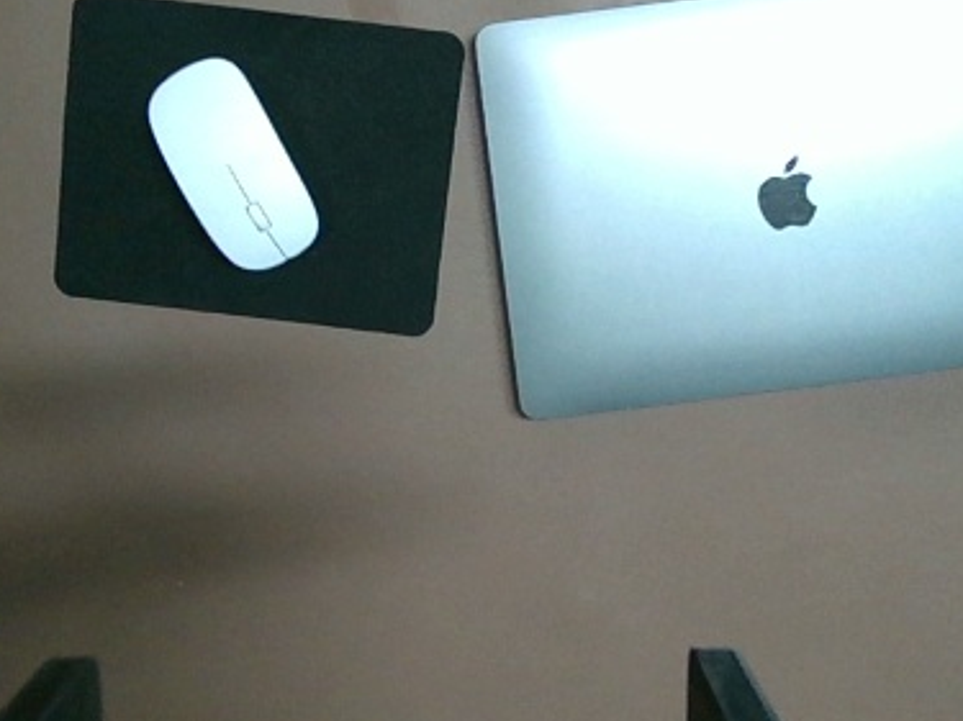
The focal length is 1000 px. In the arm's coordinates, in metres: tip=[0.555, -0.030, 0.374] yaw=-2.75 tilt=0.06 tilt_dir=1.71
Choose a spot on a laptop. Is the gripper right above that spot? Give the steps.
Laptop: pixel (789, 186)
Going straight down, the gripper lands at: (454, 310)
Offset right in the picture ≈ 0.178 m
Offset up in the picture ≈ 0.064 m
Picture right, in the arm's axes = (cos(yaw), sin(yaw)) = (cos(-2.75), sin(-2.75)) = (-0.924, -0.382)
Picture up, in the arm's axes = (-sin(yaw), cos(yaw)) = (0.382, -0.924)
Move = offset right * picture right + offset up * picture up = 0.178 * (-0.924, -0.382) + 0.064 * (0.382, -0.924) = (-0.140, -0.127) m
New position = tip + move = (0.555, -0.030) + (-0.140, -0.127) = (0.415, -0.157) m
Length of the move = sqrt((-0.140)^2 + (-0.127)^2) = 0.189 m
Lined up (within 0.02 m)? 0.189 >= 0.02, so no
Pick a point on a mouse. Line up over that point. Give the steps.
Mouse: pixel (216, 139)
Going straight down, the gripper lands at: (454, 310)
Offset right in the picture ≈ -0.118 m
Offset up in the picture ≈ 0.093 m
Picture right, in the arm's axes = (cos(yaw), sin(yaw)) = (cos(-2.75), sin(-2.75)) = (-0.924, -0.382)
Picture up, in the arm's axes = (-sin(yaw), cos(yaw)) = (0.382, -0.924)
Move = offset right * picture right + offset up * picture up = -0.118 * (-0.924, -0.382) + 0.093 * (0.382, -0.924) = (0.145, -0.041) m
New position = tip + move = (0.555, -0.030) + (0.145, -0.041) = (0.700, -0.071) m
Length of the move = sqrt(0.145^2 + (-0.041)^2) = 0.151 m
Lined up before moving (within 0.02 m)? 0.151 >= 0.02, so no
